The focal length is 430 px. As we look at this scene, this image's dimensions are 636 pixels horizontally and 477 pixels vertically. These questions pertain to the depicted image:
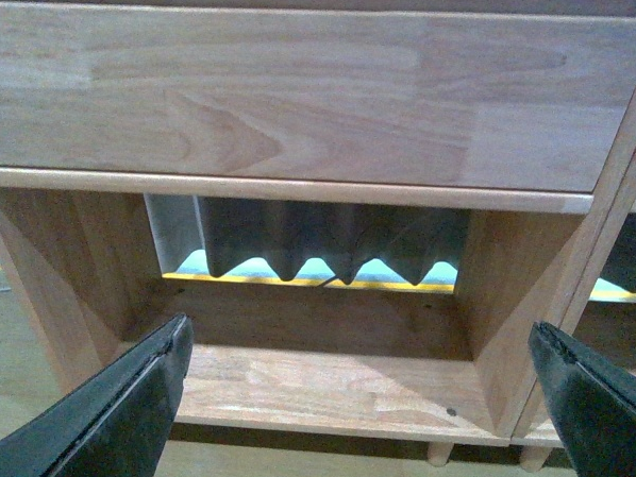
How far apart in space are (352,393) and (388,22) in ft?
1.598

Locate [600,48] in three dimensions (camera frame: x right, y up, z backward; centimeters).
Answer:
(20.7, 13.9, -30.7)

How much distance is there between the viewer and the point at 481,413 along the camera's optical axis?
1.895ft

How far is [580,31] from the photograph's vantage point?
302 millimetres

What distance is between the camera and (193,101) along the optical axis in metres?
0.346

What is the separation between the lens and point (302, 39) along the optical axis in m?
0.315

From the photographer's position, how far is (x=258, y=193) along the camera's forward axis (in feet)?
1.235

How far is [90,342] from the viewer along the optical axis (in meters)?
0.592

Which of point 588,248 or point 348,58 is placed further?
point 588,248

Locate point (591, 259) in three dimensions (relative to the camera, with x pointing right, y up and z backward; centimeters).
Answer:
(26.1, -2.0, -39.8)

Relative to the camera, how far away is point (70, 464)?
0.201 feet

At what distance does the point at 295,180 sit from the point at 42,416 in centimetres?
31.9

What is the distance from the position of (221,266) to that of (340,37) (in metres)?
0.603

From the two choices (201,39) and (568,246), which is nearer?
(201,39)

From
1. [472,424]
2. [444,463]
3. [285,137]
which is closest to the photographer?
[285,137]

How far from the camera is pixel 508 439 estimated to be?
541 mm

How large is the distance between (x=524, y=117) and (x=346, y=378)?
44.5cm

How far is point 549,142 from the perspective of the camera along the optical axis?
343 millimetres

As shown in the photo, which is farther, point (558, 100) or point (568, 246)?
point (568, 246)

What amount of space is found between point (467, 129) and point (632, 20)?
0.128m

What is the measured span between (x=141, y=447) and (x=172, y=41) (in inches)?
12.52

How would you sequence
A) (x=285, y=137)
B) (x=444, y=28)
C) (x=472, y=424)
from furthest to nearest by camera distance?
1. (x=472, y=424)
2. (x=285, y=137)
3. (x=444, y=28)

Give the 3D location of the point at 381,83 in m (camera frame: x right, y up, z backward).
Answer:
(0.049, 0.119, -0.326)
